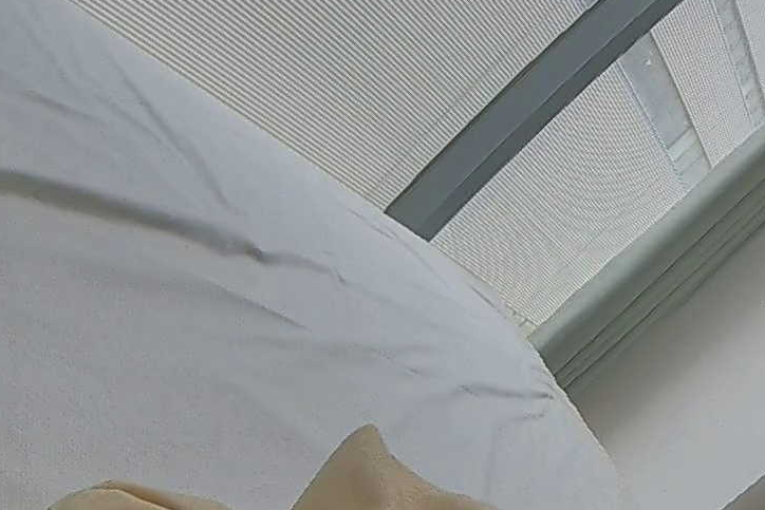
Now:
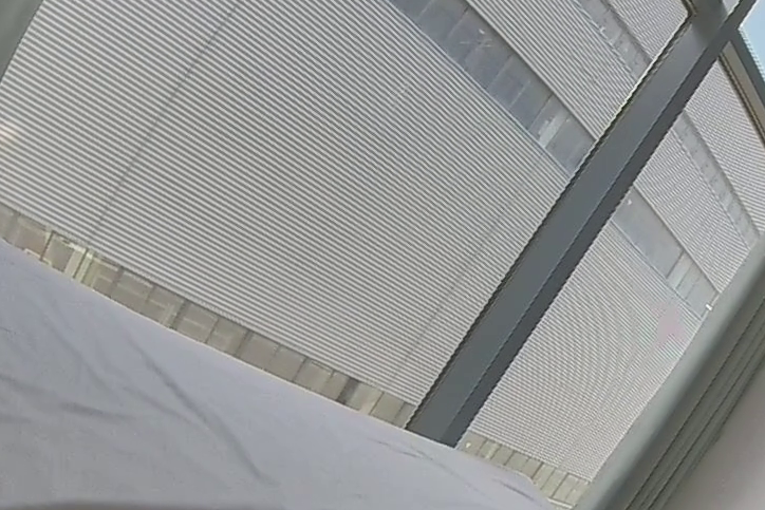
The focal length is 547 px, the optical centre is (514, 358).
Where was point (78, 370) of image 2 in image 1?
[48, 68]
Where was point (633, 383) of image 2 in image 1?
[617, 225]
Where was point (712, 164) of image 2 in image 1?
[738, 29]
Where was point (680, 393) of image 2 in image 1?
[662, 245]
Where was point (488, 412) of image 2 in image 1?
[467, 217]
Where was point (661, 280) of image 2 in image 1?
[671, 127]
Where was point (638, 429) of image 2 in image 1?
[612, 271]
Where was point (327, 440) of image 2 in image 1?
[299, 198]
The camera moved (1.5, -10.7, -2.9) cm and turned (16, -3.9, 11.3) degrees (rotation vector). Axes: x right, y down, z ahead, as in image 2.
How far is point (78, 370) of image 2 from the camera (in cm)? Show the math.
Match in image 1: (48, 68)
Lens distortion: too large to triangulate
Estimated depth ≈ 64.8 cm
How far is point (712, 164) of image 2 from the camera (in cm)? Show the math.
Match in image 1: (738, 29)
Lens distortion: too large to triangulate
Estimated depth ≈ 181.9 cm
